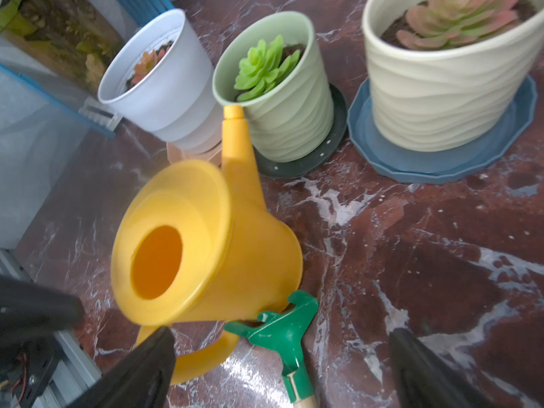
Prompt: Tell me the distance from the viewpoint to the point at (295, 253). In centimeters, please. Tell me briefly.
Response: About 20.4 cm.

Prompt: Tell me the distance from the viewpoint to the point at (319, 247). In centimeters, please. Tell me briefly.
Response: About 21.6 cm.

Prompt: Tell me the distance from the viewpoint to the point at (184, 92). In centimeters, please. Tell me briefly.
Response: About 25.1 cm.

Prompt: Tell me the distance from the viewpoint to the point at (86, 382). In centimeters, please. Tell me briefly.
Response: About 28.4 cm.

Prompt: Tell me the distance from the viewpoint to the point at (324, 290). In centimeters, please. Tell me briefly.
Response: About 20.0 cm.

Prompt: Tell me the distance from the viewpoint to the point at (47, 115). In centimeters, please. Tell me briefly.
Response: About 56.6 cm.

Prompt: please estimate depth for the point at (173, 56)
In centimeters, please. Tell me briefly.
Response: Roughly 22.9 cm.

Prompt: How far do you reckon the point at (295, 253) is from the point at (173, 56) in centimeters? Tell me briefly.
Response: Roughly 21.3 cm.

